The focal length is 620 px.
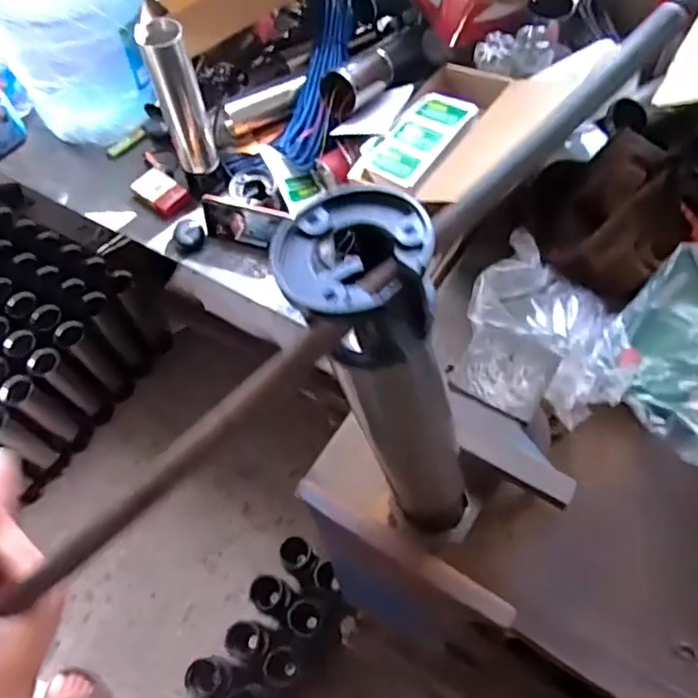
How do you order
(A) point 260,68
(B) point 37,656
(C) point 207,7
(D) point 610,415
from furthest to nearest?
1. (A) point 260,68
2. (C) point 207,7
3. (D) point 610,415
4. (B) point 37,656

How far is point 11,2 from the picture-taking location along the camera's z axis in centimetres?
103.7

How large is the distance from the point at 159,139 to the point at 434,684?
3.977 ft

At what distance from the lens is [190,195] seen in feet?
3.494

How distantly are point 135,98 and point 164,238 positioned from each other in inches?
12.25

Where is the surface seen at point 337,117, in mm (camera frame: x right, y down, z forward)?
(-19, -387, 1032)

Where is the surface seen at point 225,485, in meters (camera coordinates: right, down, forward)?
(-0.287, 0.317, 1.451)

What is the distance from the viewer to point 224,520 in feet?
4.755

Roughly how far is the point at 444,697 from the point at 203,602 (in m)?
0.548

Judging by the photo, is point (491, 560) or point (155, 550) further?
point (155, 550)

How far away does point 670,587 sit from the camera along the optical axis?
26.20 inches

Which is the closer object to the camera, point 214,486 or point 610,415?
point 610,415

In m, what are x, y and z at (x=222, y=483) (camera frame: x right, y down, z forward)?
(-0.292, 0.311, 1.448)

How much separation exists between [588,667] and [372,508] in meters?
0.277

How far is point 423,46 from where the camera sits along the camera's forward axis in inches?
43.40

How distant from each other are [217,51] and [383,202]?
3.123 ft

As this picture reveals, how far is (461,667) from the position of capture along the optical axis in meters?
1.255

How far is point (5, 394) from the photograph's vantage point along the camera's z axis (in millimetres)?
1326

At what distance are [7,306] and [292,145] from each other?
81.2 cm

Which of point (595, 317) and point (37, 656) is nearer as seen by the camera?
point (37, 656)

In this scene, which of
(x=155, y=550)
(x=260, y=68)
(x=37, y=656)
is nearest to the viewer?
(x=37, y=656)

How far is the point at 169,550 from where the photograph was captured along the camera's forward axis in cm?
141.1

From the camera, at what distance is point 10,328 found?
1402 millimetres
